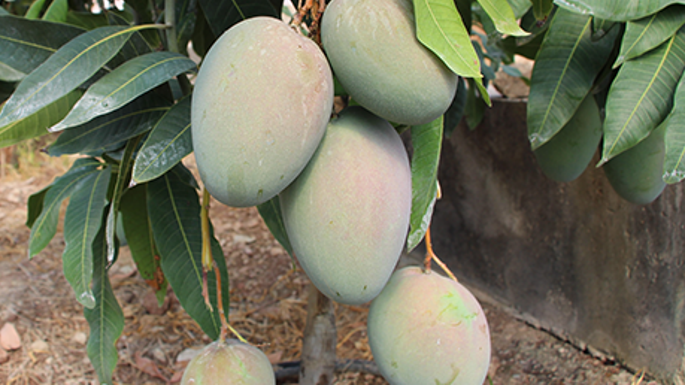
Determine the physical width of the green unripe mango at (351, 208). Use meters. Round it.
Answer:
approximately 0.08 metres
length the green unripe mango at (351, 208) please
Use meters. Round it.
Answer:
approximately 0.11 metres
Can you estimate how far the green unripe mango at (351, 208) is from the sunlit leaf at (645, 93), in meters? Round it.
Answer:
approximately 0.27 metres
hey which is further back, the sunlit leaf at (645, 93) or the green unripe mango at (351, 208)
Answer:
the sunlit leaf
